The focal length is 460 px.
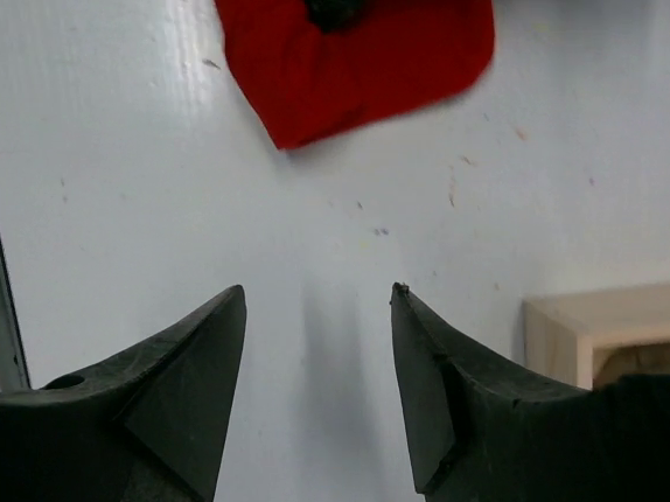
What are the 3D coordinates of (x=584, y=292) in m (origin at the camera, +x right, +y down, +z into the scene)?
(0.124, 0.020, 0.227)

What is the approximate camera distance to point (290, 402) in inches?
9.22

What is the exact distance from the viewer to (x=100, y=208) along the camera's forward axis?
0.701 feet

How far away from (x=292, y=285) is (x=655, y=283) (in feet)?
0.592

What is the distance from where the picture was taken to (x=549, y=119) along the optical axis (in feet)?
0.694

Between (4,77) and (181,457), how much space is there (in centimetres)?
20.2

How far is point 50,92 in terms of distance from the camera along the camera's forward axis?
0.204 m

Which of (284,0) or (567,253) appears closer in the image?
(284,0)

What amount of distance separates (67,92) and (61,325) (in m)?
0.111

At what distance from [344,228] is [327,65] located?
73 mm

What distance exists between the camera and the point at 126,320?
0.224m

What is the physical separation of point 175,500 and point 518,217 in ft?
0.618

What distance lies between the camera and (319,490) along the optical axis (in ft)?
0.800

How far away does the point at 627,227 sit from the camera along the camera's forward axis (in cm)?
22.2

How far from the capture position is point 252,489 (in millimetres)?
243

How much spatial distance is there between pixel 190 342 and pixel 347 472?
0.582 feet

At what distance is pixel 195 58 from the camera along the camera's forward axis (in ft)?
0.665

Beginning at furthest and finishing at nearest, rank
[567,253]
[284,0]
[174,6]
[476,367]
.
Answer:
1. [567,253]
2. [174,6]
3. [284,0]
4. [476,367]

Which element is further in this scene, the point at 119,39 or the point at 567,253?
the point at 567,253

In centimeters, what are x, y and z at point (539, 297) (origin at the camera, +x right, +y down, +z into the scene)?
(10.1, 2.3, 22.7)

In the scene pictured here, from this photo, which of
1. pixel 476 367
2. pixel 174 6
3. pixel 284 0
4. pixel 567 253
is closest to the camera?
pixel 476 367

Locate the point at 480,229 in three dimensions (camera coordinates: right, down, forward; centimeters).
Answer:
(7.0, -1.0, 22.0)

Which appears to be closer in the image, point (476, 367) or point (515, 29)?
point (476, 367)
